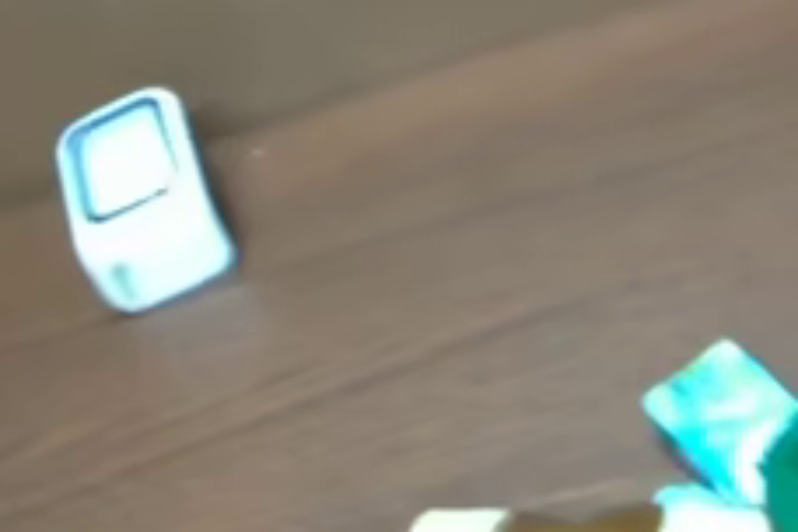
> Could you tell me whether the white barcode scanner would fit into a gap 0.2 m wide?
yes
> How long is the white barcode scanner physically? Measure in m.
0.139 m
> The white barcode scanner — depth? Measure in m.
0.723 m
